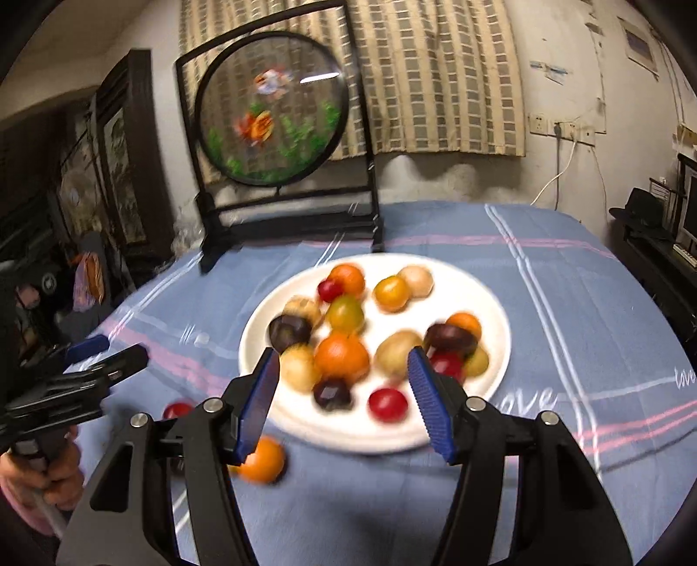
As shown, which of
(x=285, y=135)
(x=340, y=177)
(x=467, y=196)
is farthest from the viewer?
(x=340, y=177)

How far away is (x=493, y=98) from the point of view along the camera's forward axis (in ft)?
2.078

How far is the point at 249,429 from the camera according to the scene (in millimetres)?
70

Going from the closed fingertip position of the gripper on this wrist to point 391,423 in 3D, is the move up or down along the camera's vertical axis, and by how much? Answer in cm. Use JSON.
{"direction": "down", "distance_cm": 6.2}

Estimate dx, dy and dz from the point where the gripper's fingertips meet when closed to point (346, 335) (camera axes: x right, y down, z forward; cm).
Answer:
(0.0, 0.5, 8.8)

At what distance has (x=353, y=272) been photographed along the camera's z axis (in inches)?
11.72

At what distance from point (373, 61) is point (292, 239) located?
2.522 ft

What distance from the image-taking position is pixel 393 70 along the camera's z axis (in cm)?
72.9

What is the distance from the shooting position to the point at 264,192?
115.4 cm

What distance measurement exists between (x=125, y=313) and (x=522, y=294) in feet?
1.996

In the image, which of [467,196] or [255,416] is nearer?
[255,416]

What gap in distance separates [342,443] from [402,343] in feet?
0.290

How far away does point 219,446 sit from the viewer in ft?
0.191

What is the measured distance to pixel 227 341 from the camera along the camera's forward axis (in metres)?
0.290

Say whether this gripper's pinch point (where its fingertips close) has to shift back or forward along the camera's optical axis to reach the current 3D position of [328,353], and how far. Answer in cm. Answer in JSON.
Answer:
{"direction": "forward", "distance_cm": 7.8}

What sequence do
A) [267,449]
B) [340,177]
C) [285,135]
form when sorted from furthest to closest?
[340,177], [285,135], [267,449]

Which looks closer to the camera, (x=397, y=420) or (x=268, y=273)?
(x=397, y=420)

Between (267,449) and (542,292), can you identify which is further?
(542,292)

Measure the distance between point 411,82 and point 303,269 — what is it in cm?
77.6

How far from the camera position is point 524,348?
0.208 m

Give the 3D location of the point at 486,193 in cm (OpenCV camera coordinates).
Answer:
(55.6, -35.9, 90.4)

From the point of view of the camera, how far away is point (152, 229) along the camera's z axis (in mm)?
1233

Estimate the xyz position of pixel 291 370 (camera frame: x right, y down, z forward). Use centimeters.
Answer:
(-4.2, 6.7, 20.0)

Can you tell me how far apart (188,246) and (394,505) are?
1.422 meters

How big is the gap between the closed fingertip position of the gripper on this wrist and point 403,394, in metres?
0.072

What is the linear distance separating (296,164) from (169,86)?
1.378 metres

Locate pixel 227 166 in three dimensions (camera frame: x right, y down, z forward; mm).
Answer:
(-219, -220, 430)
